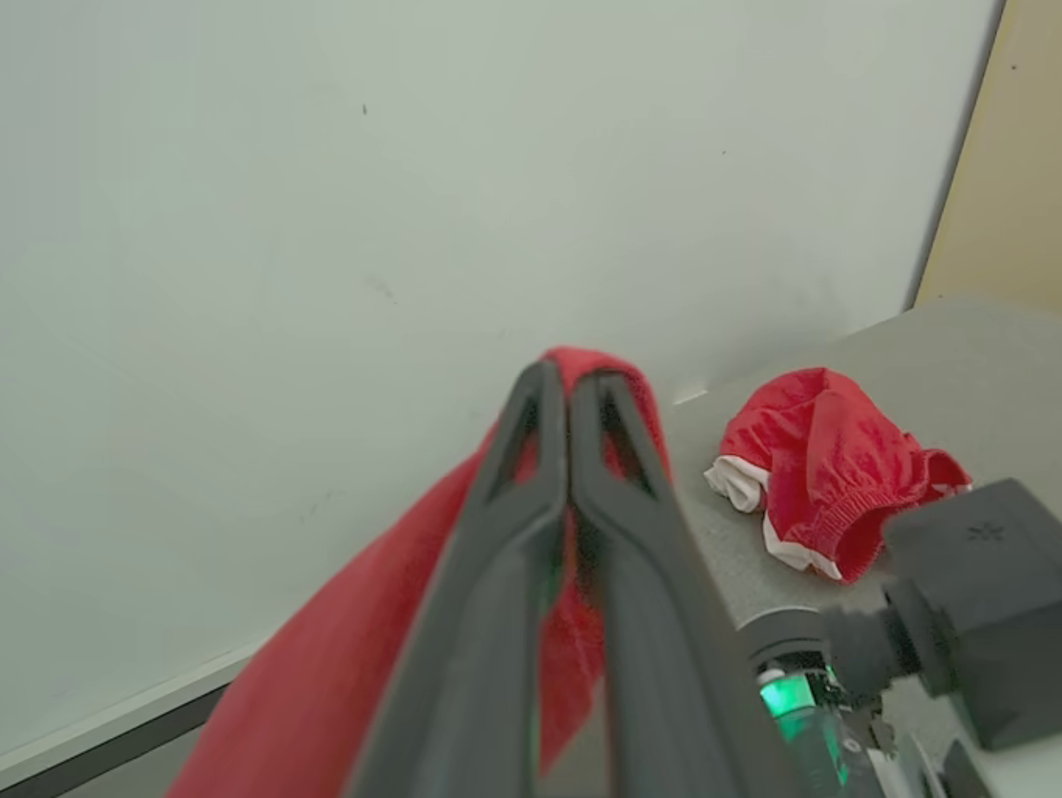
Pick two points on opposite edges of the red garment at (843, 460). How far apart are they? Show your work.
Physical size ≈ 11.2 cm
Edge pixels: (783, 540), (880, 413)
Apparent size = √((880 − 783)² + (540 − 413)²) = 160 px
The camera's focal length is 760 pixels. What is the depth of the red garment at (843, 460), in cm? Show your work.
Distance from the camera = focal length × physical size ÷ apparent size = 760 × 11.2 ÷ 160 = 53.2 cm
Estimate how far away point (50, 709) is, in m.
0.629
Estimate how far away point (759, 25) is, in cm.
98.9
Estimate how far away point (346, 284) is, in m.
0.697
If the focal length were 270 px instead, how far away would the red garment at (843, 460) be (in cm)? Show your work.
Distance from the camera = focal length × physical size ÷ apparent size = 270 × 11.2 ÷ 160 = 18.9 cm
